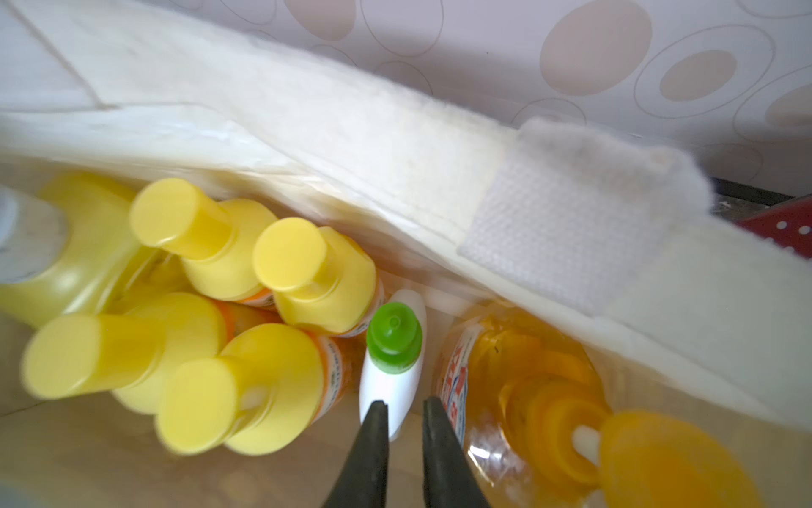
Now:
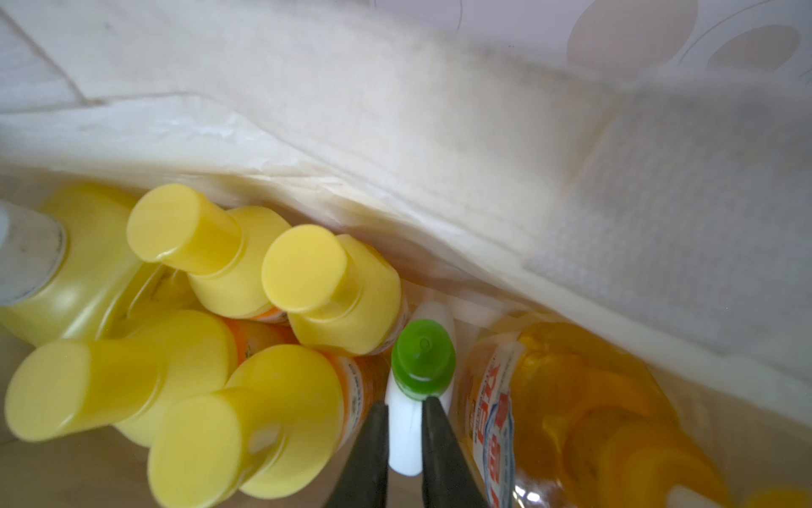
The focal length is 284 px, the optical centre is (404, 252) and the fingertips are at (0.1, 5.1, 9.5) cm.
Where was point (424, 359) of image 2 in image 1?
[393, 335]
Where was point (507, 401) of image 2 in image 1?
[465, 372]
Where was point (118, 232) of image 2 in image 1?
[116, 220]
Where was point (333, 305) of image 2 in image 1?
[314, 286]
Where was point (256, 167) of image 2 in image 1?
[249, 165]
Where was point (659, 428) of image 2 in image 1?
[575, 385]
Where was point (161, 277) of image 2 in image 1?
[155, 262]
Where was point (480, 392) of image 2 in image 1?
[447, 370]
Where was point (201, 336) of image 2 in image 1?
[193, 315]
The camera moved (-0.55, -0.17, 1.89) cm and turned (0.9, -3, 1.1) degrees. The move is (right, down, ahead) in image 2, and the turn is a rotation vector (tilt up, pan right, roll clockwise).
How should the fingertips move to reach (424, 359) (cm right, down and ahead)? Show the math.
In image 1: (393, 335)
Lens distortion: small
Corrected for the turn = (393, 335) rotated by (-0.9, 3, -1.1) degrees = (410, 340)
Disparity in y = 340 − 359 = -19 px
Pixels from centre = 340 − 252 = 88 px
Depth = (focal length × move down − pixels from centre × move ahead) ÷ disparity = (284 × (-0.17) − 88 × 1.89) ÷ (-19) = (-48.28 − 166.32) ÷ (-19) = -214.6 ÷ (-19) = 11.3 cm
Right of the camera ≈ 0.8 cm
Down from the camera ≈ 4.0 cm
From the fingertips = (right, down, depth) − fingertips = (0.8, 4.0, 11.3) − (0.1, 5.1, 9.5) = (0.7, -1.1, 1.8) cm
Between the fingers? no
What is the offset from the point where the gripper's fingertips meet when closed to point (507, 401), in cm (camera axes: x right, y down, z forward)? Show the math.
In image 1: (465, 372)
Lens distortion: small
Corrected for the turn = (465, 372) rotated by (-0.9, 3, -1.1) degrees = (484, 378)
Disparity in x = 484 − 507 = -23 px
Pixels from centre = 484 − 404 = 80 px
Depth = (focal length × move right − pixels from centre × move ahead) ÷ disparity = (284 × (-0.55) − 80 × 1.89) ÷ (-23) = (-156.2 − 151.2) ÷ (-23) = -307.4 ÷ (-23) = 13.4 cm
Right of the camera ≈ 4.8 cm
Down from the camera ≈ 6.5 cm
From the fingertips = (right, down, depth) − fingertips = (4.8, 6.5, 13.4) − (0.1, 5.1, 9.5) = (4.7, 1.4, 3.9) cm
Between the fingers? no
